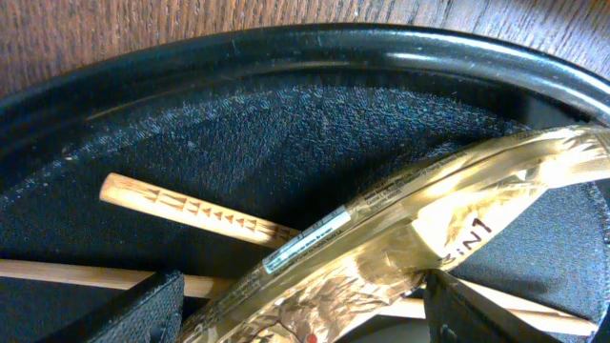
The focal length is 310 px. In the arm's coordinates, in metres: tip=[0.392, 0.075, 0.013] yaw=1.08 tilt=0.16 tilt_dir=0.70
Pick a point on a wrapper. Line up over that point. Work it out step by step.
Wrapper: at (412, 228)
Spot straight below the gripper: (301, 283)
Offset right in the image ≈ 0.027 m
Offset up in the image ≈ 0.026 m
Image right, in the arm's axes = (cos(yaw), sin(yaw)) = (cos(1.08), sin(1.08)) = (0.471, 0.882)
Image up, in the arm's axes = (-sin(yaw), cos(yaw)) = (-0.882, 0.471)
Move = offset right * image right + offset up * image up = 0.027 * (0.471, 0.882) + 0.026 * (-0.882, 0.471) = (-0.010, 0.036) m
Target = tip + move = (0.392, 0.075) + (-0.010, 0.036) = (0.382, 0.111) m
Length of the move = sqrt((-0.010)^2 + 0.036^2) = 0.037 m
Lined up already (within 0.02 m)? 0.037 >= 0.02, so no
